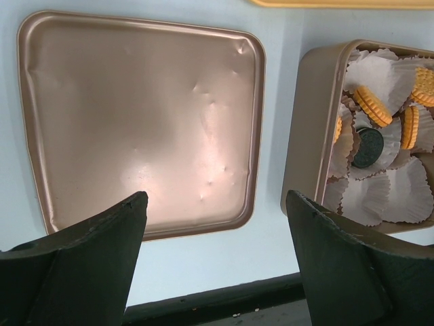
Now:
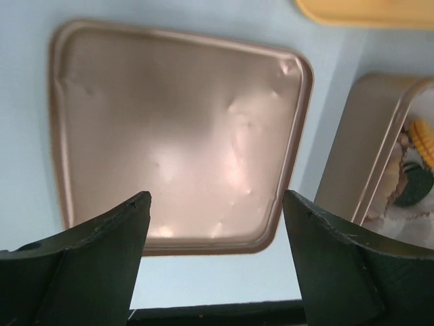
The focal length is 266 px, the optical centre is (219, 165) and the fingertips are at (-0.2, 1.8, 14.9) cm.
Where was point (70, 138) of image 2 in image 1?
[44, 129]
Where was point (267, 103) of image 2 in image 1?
[228, 81]
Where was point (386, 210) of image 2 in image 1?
[348, 170]
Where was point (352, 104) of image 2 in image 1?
[302, 77]
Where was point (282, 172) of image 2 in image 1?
[251, 147]
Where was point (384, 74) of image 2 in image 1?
[324, 46]
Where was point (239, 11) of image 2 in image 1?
out of view
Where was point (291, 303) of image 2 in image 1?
[280, 281]
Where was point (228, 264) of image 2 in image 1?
[213, 245]
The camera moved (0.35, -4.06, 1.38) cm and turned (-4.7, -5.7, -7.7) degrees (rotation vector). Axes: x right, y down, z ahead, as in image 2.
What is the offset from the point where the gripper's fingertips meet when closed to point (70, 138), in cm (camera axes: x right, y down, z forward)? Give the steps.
In image 1: (44, 129)
Lens distortion: small
Without the rotation = (44, 129) rotated by (4.7, 5.7, 7.7) degrees = (84, 89)
Disparity in y = 89 - 138 = -49 px
Pixels from centre = 89 - 165 = -76 px
Depth = (focal length * move down - pixels from centre * move ahead) / disparity = (266 * (-4.06) - (-76) * 1.38) / (-49) = (-1079.96 - (-104.88)) / (-49) = -975.08 / (-49) = 19.9 cm
Right of the camera ~ -11.3 cm
Down from the camera ~ -2.0 cm
From the fingertips = (right, down, depth) - fingertips = (-11.3, -2.0, 19.9) - (-0.2, 1.8, 14.9) = (-11.1, -3.8, 5.0) cm
Between the fingers? no
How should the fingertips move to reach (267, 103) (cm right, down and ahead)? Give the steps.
In image 1: (228, 81)
Lens distortion: small
Without the rotation = (228, 81) rotated by (4.7, 5.7, 7.7) degrees = (268, 59)
Disparity in y = 59 - 103 = -44 px
Pixels from centre = 59 - 165 = -106 px
Depth = (focal length * move down - pixels from centre * move ahead) / disparity = (266 * (-4.06) - (-106) * 1.38) / (-44) = (-1079.96 - (-146.28)) / (-44) = -933.68 / (-44) = 21.2 cm
Right of the camera = (x - centre x) * depth / focal length = (267 - 219) * 21.2 / 266 = 3.8 cm
Down from the camera = (y - centre y) * depth / focal length = (103 - 165) * 21.2 / 266 = -4.9 cm
From the fingertips = (right, down, depth) - fingertips = (3.8, -4.9, 21.2) - (-0.2, 1.8, 14.9) = (4.0, -6.7, 6.3) cm
Between the fingers? no
